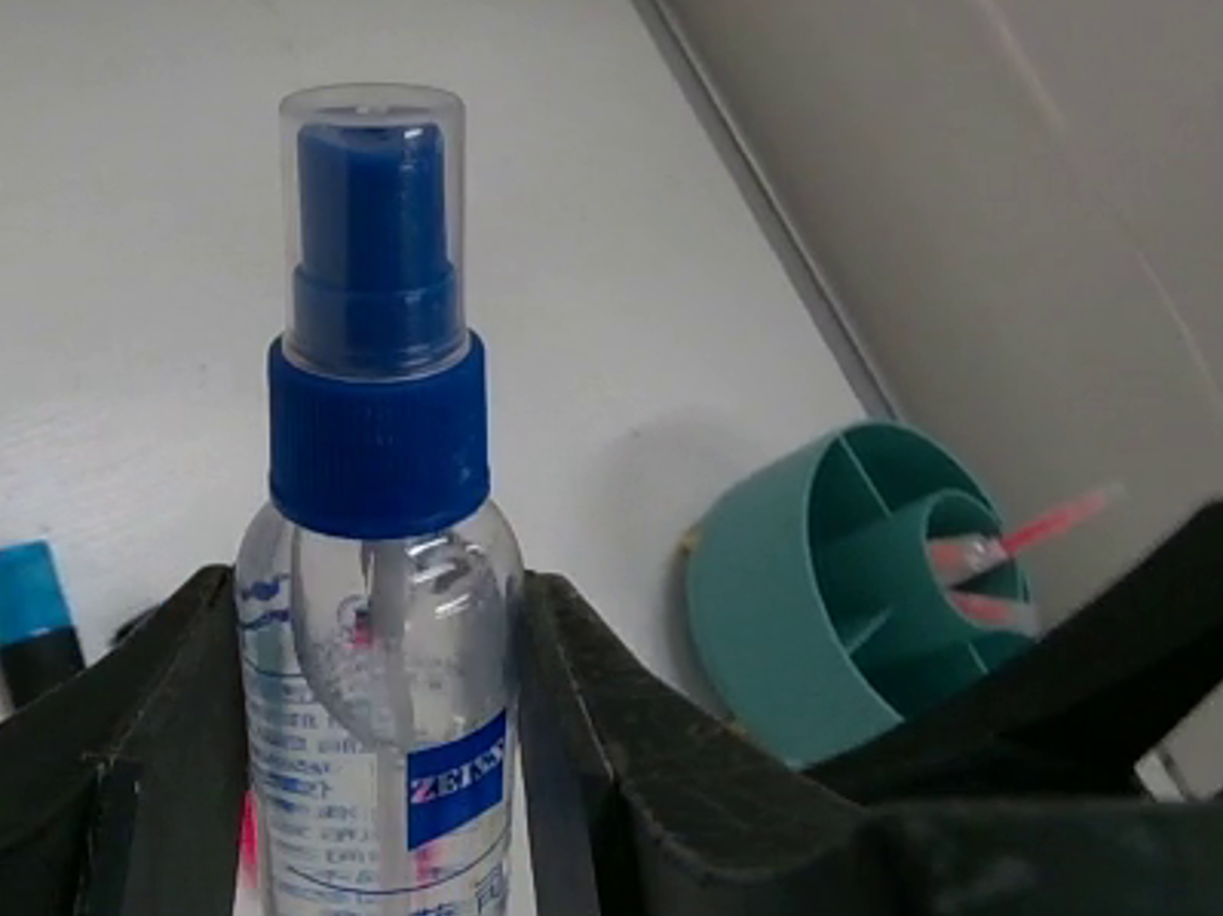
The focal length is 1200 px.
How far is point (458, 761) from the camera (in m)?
0.13
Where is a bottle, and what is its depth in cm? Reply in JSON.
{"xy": [378, 562], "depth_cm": 11.7}
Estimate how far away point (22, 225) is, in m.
0.46
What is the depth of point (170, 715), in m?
0.10
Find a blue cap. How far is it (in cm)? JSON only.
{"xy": [22, 601], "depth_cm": 39.8}
